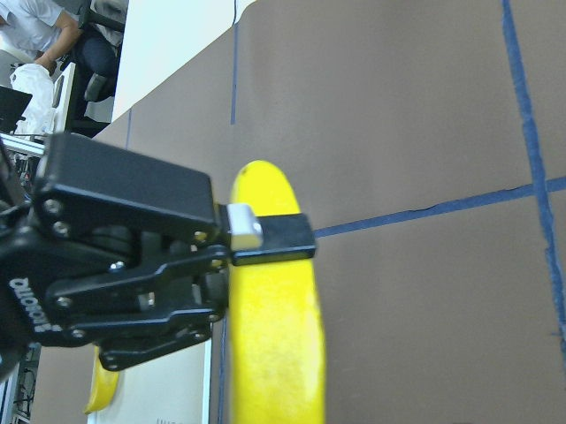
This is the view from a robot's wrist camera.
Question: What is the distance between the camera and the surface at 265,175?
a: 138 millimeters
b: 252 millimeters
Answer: b

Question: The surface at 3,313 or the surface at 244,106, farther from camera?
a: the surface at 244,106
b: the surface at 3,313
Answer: a

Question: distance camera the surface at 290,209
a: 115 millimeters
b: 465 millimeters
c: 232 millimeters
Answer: c

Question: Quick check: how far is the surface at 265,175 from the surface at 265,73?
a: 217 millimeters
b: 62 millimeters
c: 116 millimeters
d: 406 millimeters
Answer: d

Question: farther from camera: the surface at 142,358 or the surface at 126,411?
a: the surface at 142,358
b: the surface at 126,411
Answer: b

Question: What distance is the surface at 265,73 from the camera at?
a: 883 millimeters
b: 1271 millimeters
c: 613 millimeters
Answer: c

